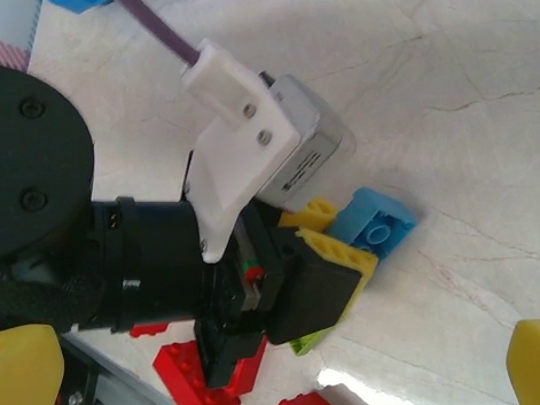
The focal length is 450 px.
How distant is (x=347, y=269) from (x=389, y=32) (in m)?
0.156

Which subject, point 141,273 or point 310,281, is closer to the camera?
point 141,273

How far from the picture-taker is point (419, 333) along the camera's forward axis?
0.805ft

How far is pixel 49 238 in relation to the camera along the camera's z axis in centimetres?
11.3

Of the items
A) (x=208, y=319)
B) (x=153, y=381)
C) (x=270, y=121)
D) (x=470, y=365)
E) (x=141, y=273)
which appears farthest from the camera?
(x=153, y=381)

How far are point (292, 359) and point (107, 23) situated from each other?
1.457 ft

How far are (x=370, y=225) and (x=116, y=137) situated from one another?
1.086ft

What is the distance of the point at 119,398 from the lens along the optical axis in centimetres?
41.5

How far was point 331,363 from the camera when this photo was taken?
27.8 centimetres

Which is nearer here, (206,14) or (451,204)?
(451,204)

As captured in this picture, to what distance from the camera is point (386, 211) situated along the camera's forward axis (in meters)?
0.237

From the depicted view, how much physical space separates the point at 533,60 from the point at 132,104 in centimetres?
36.9

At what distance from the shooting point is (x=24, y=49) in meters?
0.727

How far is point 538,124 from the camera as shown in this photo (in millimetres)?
218

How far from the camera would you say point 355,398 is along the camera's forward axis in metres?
0.265

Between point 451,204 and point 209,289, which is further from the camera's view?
point 451,204

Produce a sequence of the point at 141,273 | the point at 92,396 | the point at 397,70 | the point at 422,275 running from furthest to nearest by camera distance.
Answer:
1. the point at 92,396
2. the point at 397,70
3. the point at 422,275
4. the point at 141,273

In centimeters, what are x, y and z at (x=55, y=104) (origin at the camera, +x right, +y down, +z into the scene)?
(-6.0, -2.7, 12.5)

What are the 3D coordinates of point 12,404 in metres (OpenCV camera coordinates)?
(-0.045, 0.035, 0.081)

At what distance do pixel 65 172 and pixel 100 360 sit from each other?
0.377 metres

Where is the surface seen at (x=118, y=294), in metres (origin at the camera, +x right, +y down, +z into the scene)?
(-0.060, 0.036, 0.180)

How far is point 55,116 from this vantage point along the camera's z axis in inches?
4.89
